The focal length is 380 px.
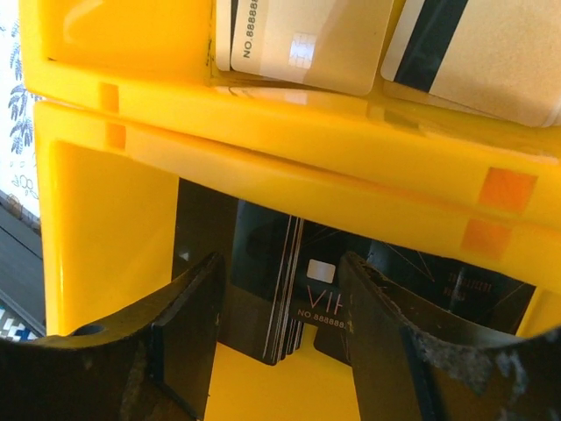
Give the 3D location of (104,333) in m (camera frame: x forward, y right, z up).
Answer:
(0.072, -0.034, -0.024)

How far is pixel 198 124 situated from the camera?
8.5 centimetres

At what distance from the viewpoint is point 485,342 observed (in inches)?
2.54

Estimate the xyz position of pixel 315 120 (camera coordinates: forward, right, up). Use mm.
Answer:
(73, 7, 17)

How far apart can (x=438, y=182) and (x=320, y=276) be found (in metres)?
0.098

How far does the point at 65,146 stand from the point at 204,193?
0.061 metres

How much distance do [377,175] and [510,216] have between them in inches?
0.90

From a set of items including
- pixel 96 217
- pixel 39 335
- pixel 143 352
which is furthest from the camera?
pixel 39 335

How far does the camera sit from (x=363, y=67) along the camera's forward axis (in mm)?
123

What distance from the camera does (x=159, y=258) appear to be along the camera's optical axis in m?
0.166

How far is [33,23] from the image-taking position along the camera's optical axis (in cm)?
9.9

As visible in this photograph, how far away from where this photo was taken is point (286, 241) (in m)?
0.153

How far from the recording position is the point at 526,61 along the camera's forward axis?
0.116 meters

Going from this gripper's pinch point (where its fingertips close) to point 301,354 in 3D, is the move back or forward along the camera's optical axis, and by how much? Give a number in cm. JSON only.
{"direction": "forward", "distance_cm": 3.1}

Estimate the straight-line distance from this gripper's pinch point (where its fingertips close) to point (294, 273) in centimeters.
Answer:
1.4

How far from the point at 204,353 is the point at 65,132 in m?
0.073

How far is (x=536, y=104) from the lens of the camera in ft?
0.385

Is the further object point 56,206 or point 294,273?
point 294,273

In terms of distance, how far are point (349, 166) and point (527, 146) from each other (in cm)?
8.0

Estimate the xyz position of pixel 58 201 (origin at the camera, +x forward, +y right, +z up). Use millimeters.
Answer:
(115, -68, 3)

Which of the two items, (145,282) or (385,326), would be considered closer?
(385,326)

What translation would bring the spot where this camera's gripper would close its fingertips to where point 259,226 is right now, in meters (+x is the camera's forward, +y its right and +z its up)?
(0.006, -0.009, 0.013)

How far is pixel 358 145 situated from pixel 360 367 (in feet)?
0.215

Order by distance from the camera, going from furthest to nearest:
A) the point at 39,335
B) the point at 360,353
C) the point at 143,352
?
the point at 39,335 → the point at 360,353 → the point at 143,352

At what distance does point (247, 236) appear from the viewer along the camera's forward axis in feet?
0.521

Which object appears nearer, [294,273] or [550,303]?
[550,303]

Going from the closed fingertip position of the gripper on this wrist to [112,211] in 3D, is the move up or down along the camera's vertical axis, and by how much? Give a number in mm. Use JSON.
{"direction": "up", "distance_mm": 20}
